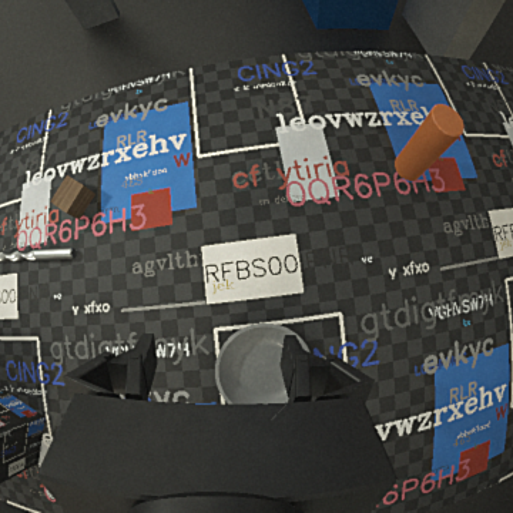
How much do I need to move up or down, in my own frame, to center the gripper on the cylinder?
12.7 centimeters up

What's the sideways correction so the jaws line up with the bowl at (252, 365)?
2.8 centimeters to the right

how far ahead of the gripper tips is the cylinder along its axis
7.5 centimeters

